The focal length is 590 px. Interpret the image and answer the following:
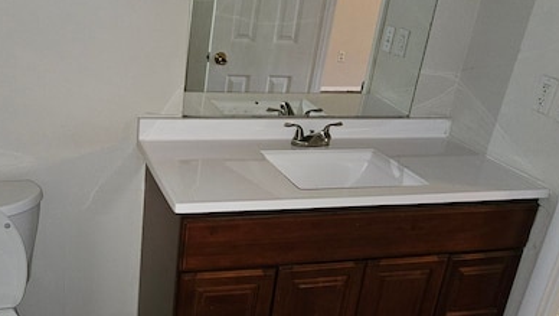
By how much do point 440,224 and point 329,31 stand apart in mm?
835

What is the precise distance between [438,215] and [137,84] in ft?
3.49

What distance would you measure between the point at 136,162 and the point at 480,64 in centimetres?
133

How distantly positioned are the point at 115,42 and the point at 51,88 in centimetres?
26

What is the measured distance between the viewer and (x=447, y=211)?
1.94m

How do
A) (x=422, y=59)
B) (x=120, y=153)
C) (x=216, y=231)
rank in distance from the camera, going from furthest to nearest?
(x=422, y=59) > (x=120, y=153) > (x=216, y=231)

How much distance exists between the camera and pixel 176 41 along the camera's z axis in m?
1.99

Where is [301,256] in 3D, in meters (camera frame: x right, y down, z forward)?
(0.07, 0.29, 1.78)

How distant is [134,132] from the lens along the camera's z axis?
203 cm

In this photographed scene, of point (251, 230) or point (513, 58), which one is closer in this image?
point (251, 230)

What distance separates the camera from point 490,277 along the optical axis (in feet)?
6.94

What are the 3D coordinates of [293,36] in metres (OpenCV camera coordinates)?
(0.05, -0.44, 2.24)

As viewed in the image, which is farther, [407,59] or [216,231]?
[407,59]

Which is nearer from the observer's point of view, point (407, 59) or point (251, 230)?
point (251, 230)

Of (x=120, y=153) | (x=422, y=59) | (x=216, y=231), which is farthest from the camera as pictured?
(x=422, y=59)

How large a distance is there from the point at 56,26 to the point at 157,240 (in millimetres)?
748

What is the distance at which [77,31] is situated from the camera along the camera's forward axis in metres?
1.85

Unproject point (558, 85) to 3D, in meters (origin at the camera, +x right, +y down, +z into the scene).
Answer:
(0.88, -0.23, 2.03)

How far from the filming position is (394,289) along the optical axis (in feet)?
6.45

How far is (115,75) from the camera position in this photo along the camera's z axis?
6.37 ft

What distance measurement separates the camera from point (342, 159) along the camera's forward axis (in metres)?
2.23

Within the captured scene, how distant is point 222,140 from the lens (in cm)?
215

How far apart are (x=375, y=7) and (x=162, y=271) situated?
1287mm
